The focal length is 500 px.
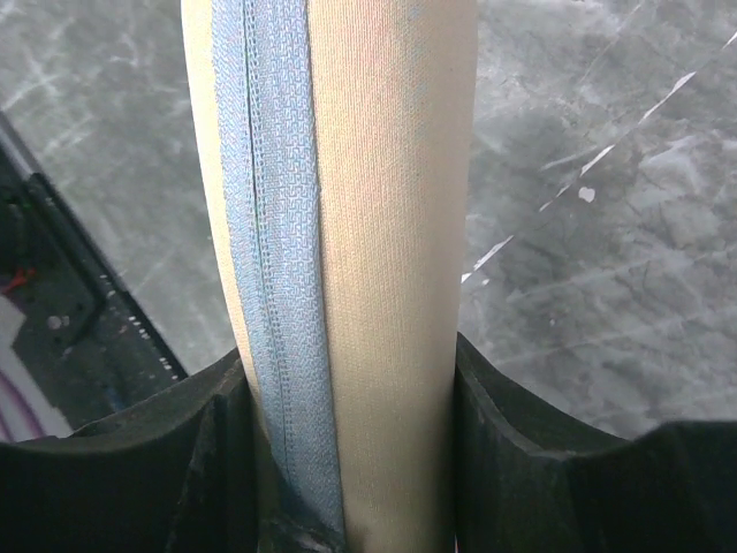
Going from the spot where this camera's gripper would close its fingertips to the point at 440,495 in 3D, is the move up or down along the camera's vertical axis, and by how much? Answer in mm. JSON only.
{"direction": "down", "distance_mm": 26}

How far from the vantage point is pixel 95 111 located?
1.129 feet

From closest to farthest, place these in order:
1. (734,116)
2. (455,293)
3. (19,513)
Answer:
1. (19,513)
2. (455,293)
3. (734,116)

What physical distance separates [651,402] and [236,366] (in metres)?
0.194

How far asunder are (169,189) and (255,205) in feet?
0.883

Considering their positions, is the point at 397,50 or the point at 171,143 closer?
the point at 397,50

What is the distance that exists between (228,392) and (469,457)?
0.045m

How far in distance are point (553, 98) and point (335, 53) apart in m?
0.177

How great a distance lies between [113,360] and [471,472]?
34.6 centimetres

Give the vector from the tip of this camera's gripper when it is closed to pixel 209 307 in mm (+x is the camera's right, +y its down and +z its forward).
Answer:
(-100, 2, 173)

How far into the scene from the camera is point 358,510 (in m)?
0.094

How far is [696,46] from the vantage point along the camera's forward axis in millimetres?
195

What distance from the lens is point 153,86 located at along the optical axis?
319 millimetres

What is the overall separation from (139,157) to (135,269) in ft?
0.248

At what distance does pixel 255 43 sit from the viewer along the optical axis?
75mm

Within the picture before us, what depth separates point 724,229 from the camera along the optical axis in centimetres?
19.8

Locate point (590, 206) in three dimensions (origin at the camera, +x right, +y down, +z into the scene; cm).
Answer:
(9.9, -3.1, 21.9)

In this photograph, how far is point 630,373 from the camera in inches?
8.70

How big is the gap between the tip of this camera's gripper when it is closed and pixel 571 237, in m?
0.125

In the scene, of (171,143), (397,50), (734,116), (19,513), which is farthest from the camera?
(171,143)

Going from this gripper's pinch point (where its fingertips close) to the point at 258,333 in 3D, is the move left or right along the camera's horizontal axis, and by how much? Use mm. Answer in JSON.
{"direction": "left", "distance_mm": 18}

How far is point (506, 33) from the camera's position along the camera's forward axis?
0.737ft

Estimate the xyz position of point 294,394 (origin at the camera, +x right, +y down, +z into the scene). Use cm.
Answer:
(-1.3, 2.1, 8.9)

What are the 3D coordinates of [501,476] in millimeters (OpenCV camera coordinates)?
(18, 26, 65)

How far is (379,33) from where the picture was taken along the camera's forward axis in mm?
73

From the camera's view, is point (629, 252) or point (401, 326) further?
point (629, 252)

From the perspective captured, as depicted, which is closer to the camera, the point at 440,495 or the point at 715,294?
the point at 440,495
